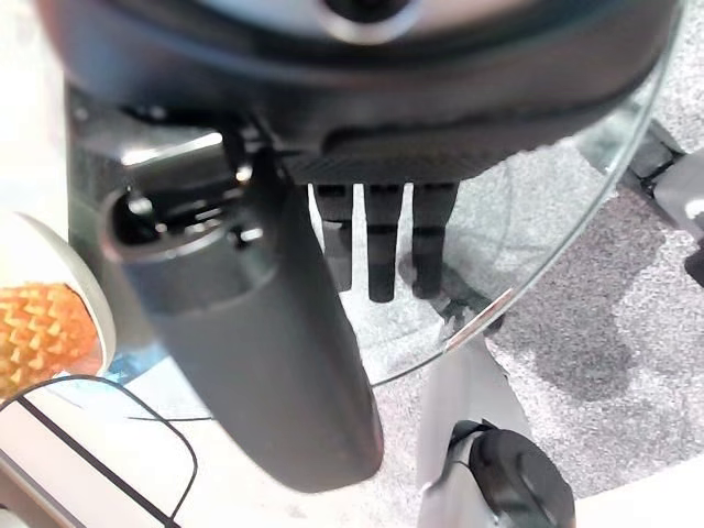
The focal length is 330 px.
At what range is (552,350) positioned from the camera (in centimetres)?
53.6

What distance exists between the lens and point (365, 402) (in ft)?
0.243

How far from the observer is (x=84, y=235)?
0.907 ft

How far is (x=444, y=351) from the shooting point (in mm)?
186

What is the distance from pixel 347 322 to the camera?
0.068 meters

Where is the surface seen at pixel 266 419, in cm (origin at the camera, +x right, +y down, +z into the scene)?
(-1.5, 2.6, 6.1)

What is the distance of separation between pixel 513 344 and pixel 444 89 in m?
0.589

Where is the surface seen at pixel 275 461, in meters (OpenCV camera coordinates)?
(-0.015, 0.039, 0.069)

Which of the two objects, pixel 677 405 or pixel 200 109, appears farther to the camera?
pixel 677 405

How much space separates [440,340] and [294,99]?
0.160 meters

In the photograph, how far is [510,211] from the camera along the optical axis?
160 millimetres

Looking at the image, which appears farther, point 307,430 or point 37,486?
point 37,486

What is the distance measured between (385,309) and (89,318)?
0.791 ft

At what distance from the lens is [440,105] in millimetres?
51

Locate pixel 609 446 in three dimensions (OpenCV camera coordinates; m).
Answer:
(0.434, 0.284, 0.551)

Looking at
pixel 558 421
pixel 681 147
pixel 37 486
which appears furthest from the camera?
pixel 37 486

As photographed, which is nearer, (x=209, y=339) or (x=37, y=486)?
(x=209, y=339)

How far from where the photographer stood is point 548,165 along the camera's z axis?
5.82 inches

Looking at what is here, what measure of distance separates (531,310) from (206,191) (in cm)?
57.5

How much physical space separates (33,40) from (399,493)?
946 millimetres

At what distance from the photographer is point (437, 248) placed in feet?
0.414

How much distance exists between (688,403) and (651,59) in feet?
2.198

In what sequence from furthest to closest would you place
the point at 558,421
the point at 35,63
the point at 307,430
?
the point at 558,421, the point at 35,63, the point at 307,430
